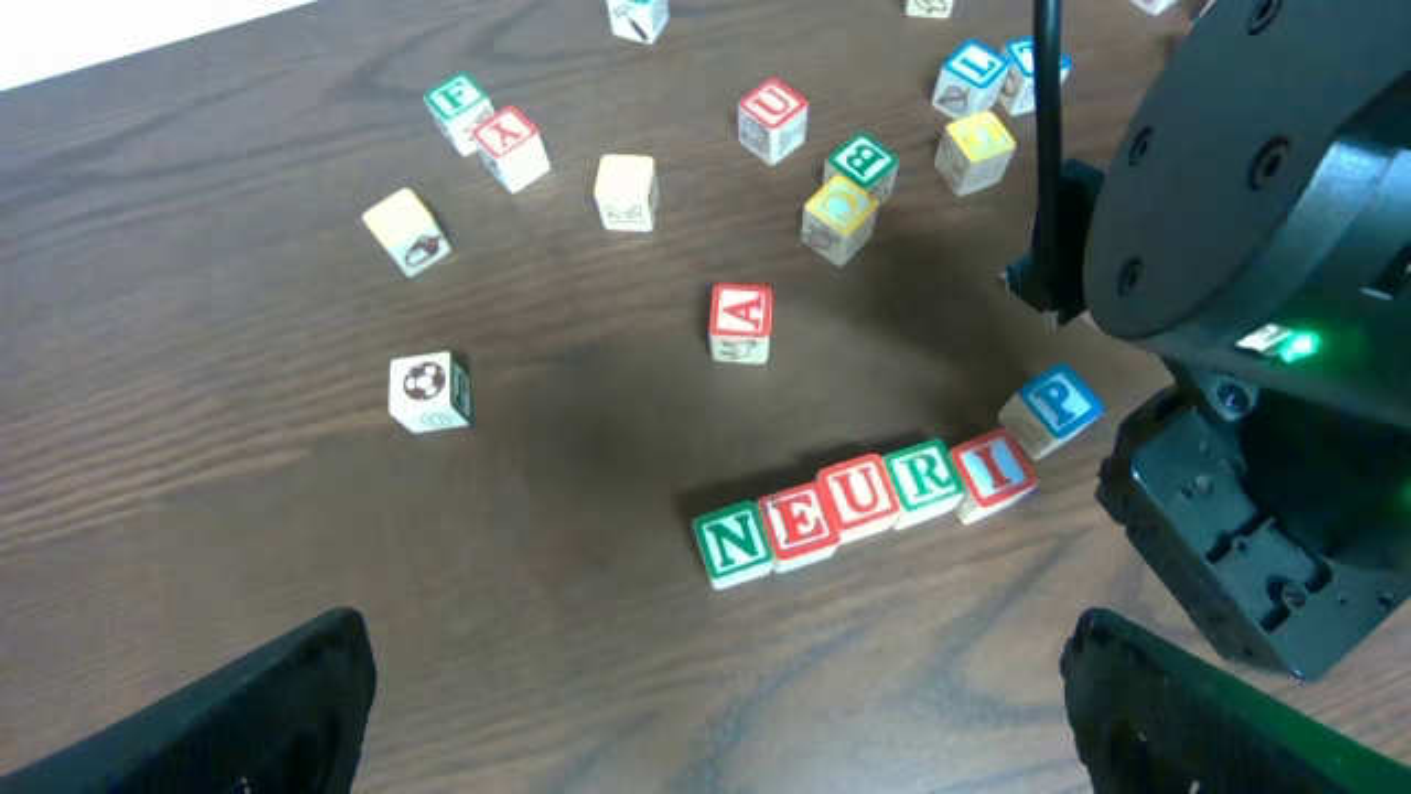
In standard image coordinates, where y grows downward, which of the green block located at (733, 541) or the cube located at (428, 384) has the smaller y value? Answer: the cube
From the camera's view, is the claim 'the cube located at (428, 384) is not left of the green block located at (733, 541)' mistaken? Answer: yes
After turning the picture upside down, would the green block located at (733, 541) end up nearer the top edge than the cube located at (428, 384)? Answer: yes
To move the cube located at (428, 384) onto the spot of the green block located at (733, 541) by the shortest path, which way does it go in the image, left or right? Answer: right
